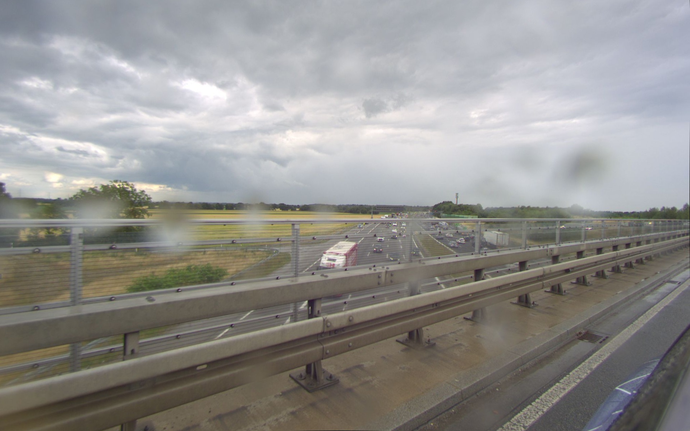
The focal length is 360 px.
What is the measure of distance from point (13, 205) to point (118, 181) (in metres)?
18.4

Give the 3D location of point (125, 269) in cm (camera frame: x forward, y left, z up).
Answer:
(5216, 3134, -825)

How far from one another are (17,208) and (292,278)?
62.6 m

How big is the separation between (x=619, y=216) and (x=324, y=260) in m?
26.9

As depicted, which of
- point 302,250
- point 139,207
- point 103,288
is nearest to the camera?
point 302,250

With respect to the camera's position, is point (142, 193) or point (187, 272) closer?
point (187, 272)

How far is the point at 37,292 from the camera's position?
38.3m

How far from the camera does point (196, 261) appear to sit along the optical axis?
5935 cm

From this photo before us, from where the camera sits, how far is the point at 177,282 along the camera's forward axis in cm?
3393

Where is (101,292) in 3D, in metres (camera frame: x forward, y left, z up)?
(35.40, 23.68, -7.74)

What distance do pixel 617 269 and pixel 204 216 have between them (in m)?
9.87

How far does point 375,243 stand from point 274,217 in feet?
5.02

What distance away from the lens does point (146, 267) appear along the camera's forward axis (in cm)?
5499

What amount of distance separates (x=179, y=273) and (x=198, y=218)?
38.5 metres

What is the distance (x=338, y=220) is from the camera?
433 centimetres

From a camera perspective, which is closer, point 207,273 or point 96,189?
point 207,273

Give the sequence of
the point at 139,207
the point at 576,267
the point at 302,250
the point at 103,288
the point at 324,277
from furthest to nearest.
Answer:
the point at 139,207 → the point at 103,288 → the point at 324,277 → the point at 576,267 → the point at 302,250

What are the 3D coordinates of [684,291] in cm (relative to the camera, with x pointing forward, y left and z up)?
(692, -667, -150)

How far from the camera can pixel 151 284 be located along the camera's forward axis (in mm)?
31864

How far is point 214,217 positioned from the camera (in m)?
3.38

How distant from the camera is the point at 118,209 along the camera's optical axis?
233ft

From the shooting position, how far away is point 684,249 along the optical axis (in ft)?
48.0

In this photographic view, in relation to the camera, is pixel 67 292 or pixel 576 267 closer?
pixel 576 267
